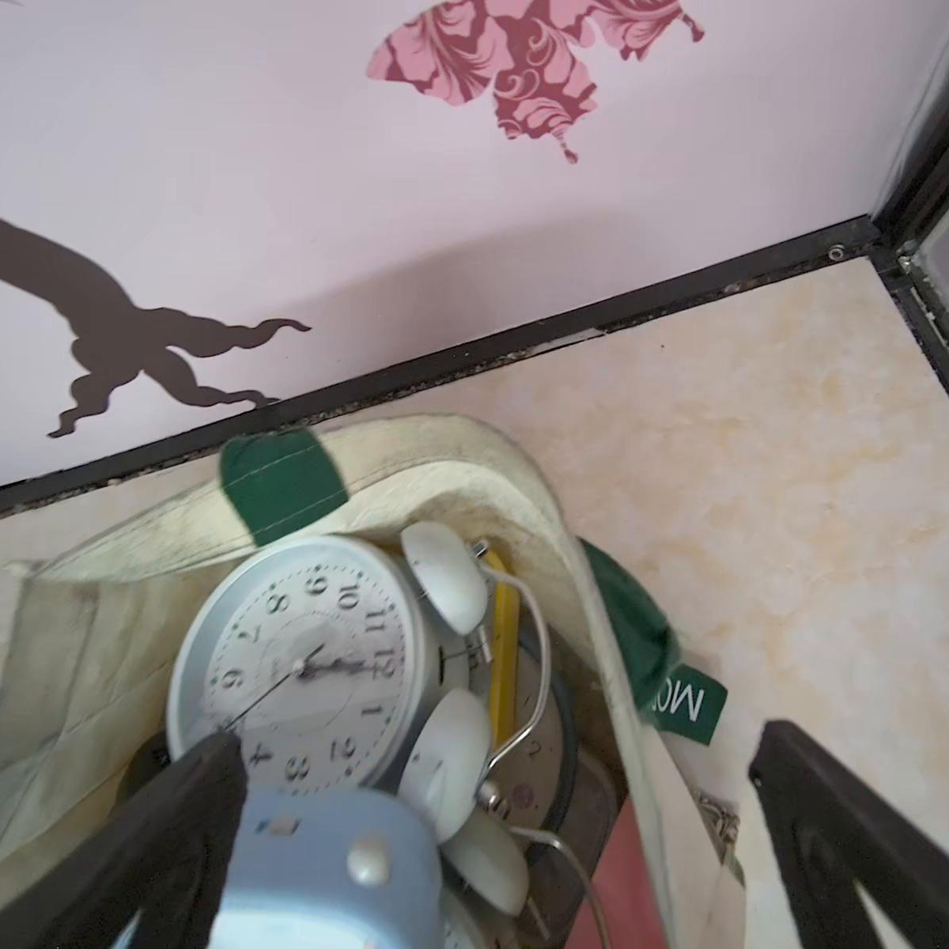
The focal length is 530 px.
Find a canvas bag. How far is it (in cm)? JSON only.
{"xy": [105, 610], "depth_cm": 21.1}
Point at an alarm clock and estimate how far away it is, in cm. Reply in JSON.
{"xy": [322, 660], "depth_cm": 21.4}
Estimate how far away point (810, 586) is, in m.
0.35
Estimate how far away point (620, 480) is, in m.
0.40
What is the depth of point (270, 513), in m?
0.20
